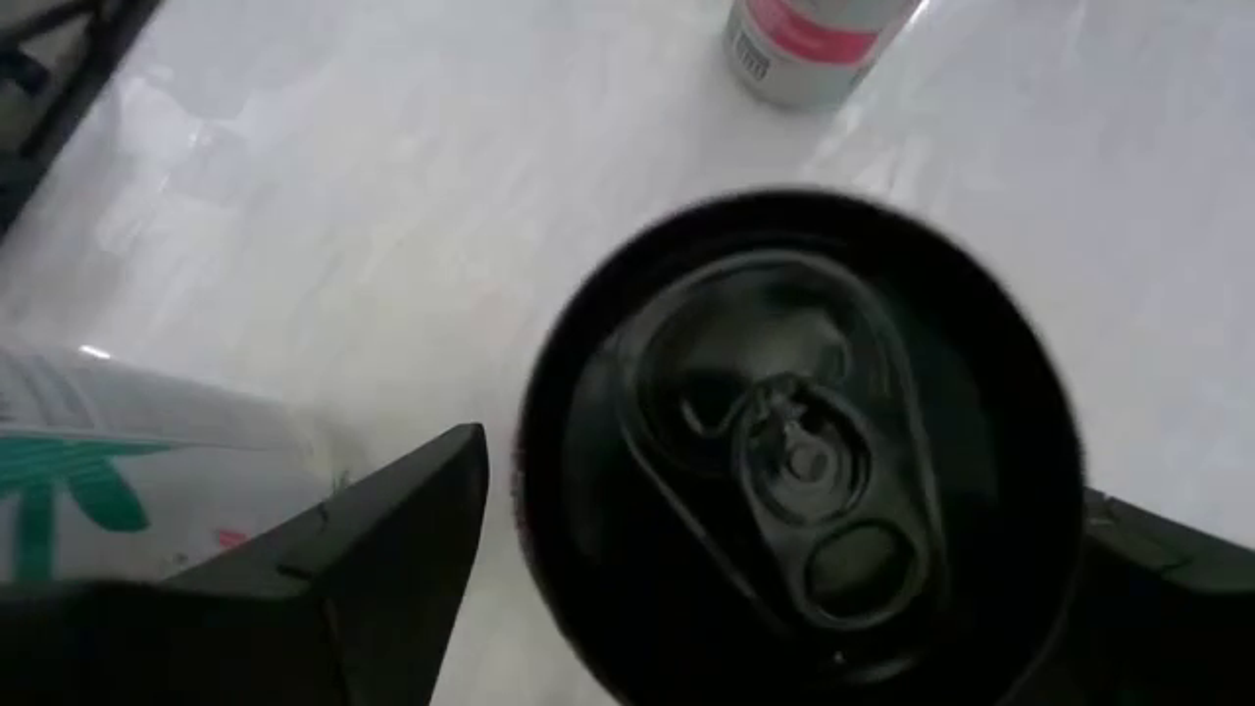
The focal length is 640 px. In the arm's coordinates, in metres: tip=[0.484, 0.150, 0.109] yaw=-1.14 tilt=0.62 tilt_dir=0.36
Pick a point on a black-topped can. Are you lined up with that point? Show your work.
Black-topped can: pixel (803, 450)
Going straight down, the gripper lands at: (687, 459)
Offset right in the image ≈ 0.005 m
Offset up in the image ≈ -0.003 m
Image right, in the arm's axes = (cos(yaw), sin(yaw)) = (cos(-1.14), sin(-1.14)) = (0.418, -0.909)
Image up, in the arm's axes = (-sin(yaw), cos(yaw)) = (0.909, 0.418)
Move = offset right × image right + offset up × image up = 0.005 × (0.418, -0.909) + (-0.003) × (0.909, 0.418) = (-0.001, -0.006) m
New position = tip + move = (0.484, 0.150) + (-0.001, -0.006) = (0.483, 0.144) m
Length of the move = √((-0.001)² + (-0.006)²) = 0.006 m
Lined up (within 0.02 m)? 0.006 < 0.02, so yes
